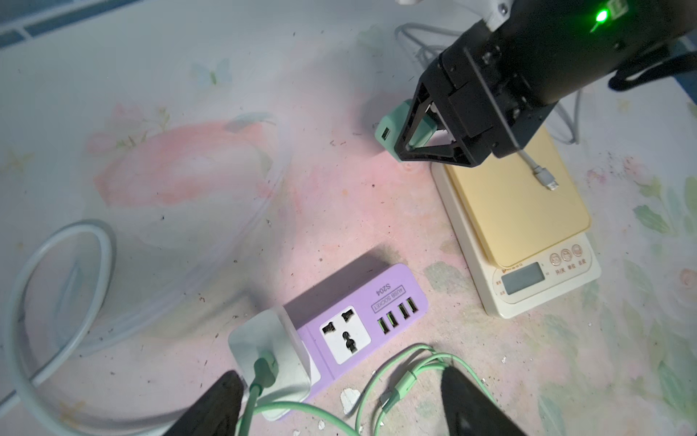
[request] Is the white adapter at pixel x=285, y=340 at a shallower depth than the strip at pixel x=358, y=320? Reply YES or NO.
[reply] YES
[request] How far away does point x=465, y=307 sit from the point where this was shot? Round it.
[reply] 25 centimetres
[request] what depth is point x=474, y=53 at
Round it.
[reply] 12 centimetres
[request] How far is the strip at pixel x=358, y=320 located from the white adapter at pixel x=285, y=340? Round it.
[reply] 8 centimetres
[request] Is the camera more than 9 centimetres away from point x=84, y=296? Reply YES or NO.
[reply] YES
